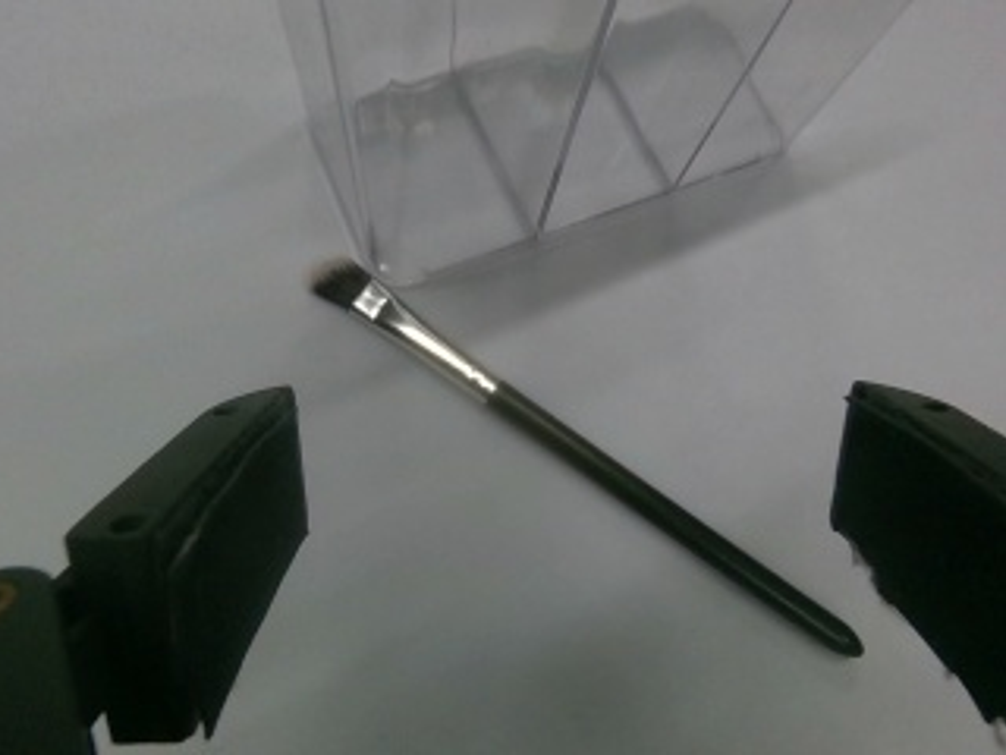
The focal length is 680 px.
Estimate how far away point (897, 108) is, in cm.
20.9
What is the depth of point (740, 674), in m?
0.156
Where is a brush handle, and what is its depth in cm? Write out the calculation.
Location: (532, 419)
Edge pixels: (496, 393), (859, 652)
Size in the image = sqrt((859 - 496)**2 + (652 - 393)**2) = 446 px
Physical size ~ 10.5 cm
Distance from the camera = focal length * physical size / size in the image = 680 * 10.5 / 446 = 16.0 cm
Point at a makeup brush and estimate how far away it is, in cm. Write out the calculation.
Location: (347, 287)
Edge pixels: (321, 268), (856, 638)
Size in the image = sqrt((856 - 321)**2 + (638 - 268)**2) = 650 px
Physical size ~ 15.8 cm
Distance from the camera = focal length * physical size / size in the image = 680 * 15.8 / 650 = 16.5 cm
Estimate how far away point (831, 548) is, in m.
0.167
